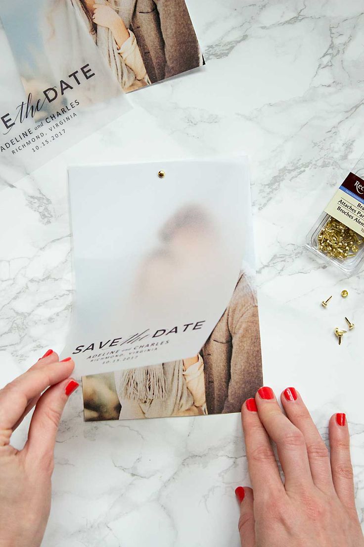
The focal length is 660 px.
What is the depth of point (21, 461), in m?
0.38
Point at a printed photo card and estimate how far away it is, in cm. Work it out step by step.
Position in the image: (163, 290)
Endpoints: (161, 163), (167, 414)
Size in the image = sqrt((167 - 161)^2 + (414 - 163)^2) = 251 px
Actual size: about 17.5 cm
Depth = focal length * actual size / size in the image = 660 * 17.5 / 251 = 46.0 cm
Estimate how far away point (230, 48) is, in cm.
46.5
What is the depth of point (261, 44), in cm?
46.5
